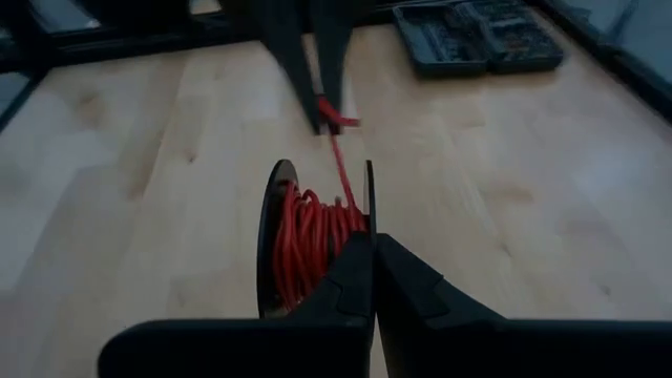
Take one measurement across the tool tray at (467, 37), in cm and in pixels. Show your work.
Physical size ≈ 17.6 cm
Edge pixels: (403, 40), (546, 34)
Apparent size = √((546 − 403)² + (40 − 34)²) = 143 px
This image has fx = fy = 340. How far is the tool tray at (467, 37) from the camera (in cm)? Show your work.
Distance = focal length × physical size ÷ apparent size = 340 × 17.6 ÷ 143 = 41.8 cm
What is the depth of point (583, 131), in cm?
33.4
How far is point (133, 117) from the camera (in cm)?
39.8
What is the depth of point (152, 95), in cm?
42.6
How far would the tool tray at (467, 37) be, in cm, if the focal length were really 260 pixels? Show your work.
Distance = focal length × physical size ÷ apparent size = 260 × 17.6 ÷ 143 = 32.0 cm
